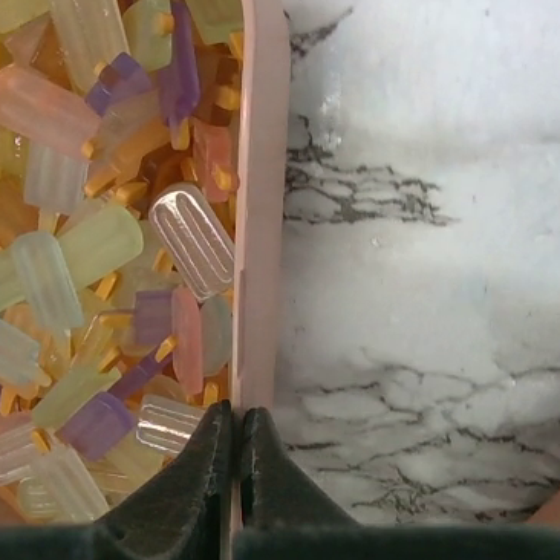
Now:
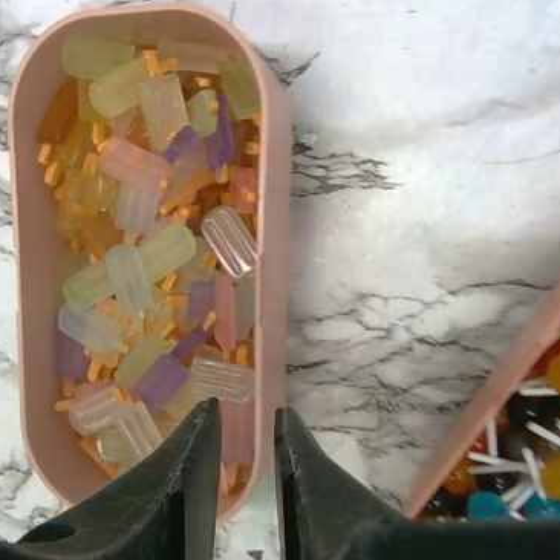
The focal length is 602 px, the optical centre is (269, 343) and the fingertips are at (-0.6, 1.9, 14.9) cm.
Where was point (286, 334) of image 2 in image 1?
[278, 398]
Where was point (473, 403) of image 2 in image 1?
[535, 516]
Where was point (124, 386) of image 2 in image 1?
[47, 428]
